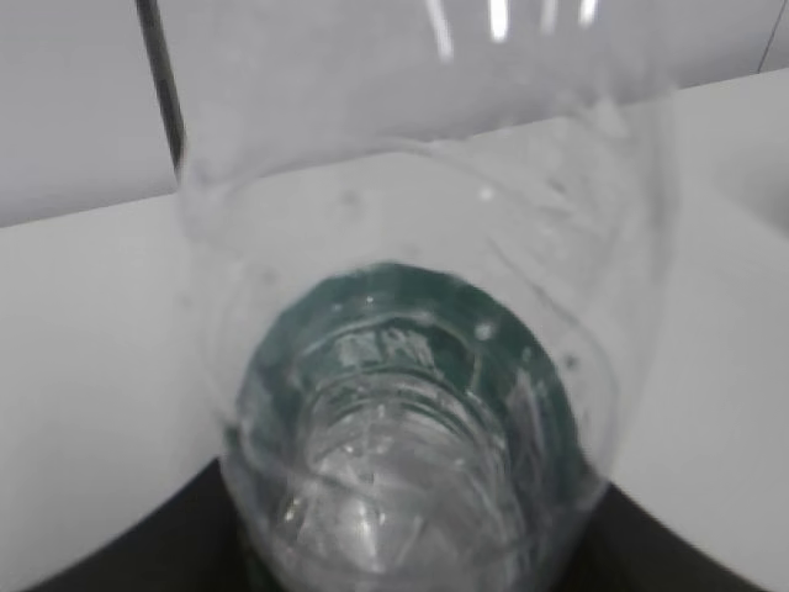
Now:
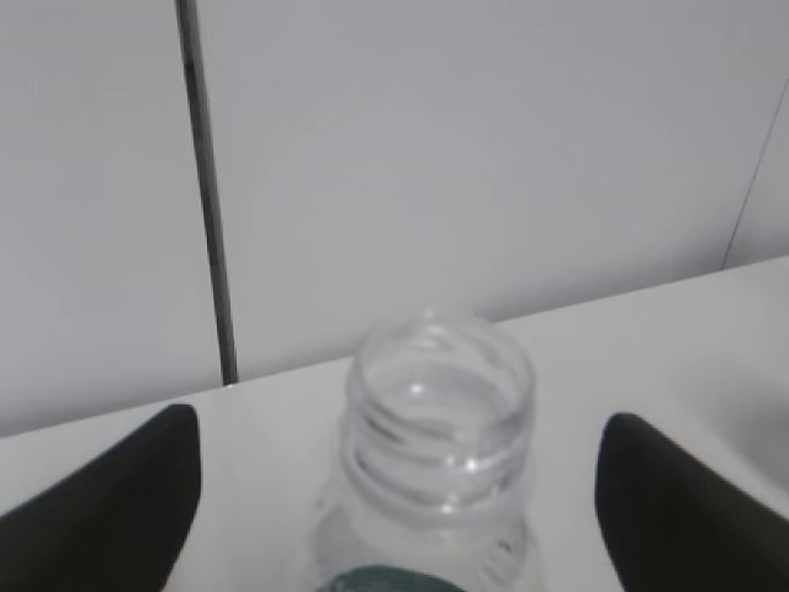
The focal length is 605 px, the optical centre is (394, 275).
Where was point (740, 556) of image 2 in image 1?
on the gripper
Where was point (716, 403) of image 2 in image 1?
[761, 196]
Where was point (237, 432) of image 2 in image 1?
[198, 242]
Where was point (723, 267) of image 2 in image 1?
[757, 71]
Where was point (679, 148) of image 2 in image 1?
out of view
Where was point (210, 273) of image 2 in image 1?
[145, 47]
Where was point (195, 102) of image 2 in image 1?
out of view
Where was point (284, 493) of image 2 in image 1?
[256, 300]
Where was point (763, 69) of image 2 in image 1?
out of view
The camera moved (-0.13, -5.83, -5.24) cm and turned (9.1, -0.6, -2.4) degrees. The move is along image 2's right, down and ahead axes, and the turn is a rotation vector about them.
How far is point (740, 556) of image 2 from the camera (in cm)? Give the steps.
Match in image 1: it moves with the camera, so can't triangulate
Estimated depth ≈ 7.5 cm
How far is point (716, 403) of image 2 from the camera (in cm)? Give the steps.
Match in image 1: (761, 196)
Lens distortion: small
Without the rotation = (761, 196) rotated by (-9.1, 0.6, 2.4) degrees = (768, 308)
Parallax in y = 308 - 403 = -95 px
Pixels from centre = 308 - 275 = 33 px
Depth = (focal length · move down - pixels from centre · move ahead) / parallax = (605 · (-5.83) - 33 · (-5.24)) / (-95) = (-3527.15 - (-172.92)) / (-95) = -3354.23 / (-95) = 35.3 cm
